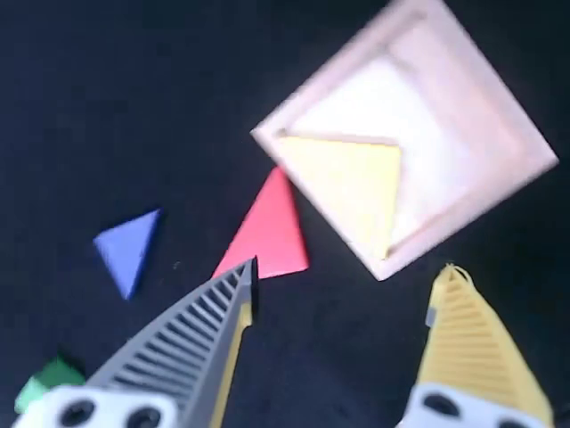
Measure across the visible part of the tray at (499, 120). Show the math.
Physical size: about 12.4 cm
Opposite edges: (313, 203), (492, 68)
Apparent size = sqrt((492 - 313)^2 + (203 - 68)^2) = 224 px
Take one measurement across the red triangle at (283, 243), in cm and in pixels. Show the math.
Physical size: about 4.7 cm
Opposite edges: (243, 221), (308, 257)
Apparent size = sqrt((308 - 243)^2 + (257 - 221)^2) = 74 px
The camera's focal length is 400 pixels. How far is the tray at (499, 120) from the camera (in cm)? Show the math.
Distance = focal length * physical size / apparent size = 400 * 12.4 / 224 = 22.1 cm
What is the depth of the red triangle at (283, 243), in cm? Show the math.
Distance = focal length * physical size / apparent size = 400 * 4.7 / 74 = 25.4 cm
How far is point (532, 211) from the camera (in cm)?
23.7
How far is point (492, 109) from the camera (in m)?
0.229
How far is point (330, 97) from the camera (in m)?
0.236
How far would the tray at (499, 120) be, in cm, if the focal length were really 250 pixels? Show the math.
Distance = focal length * physical size / apparent size = 250 * 12.4 / 224 = 13.8 cm
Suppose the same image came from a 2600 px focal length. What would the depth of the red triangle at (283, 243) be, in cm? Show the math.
Distance = focal length * physical size / apparent size = 2600 * 4.7 / 74 = 165.1 cm
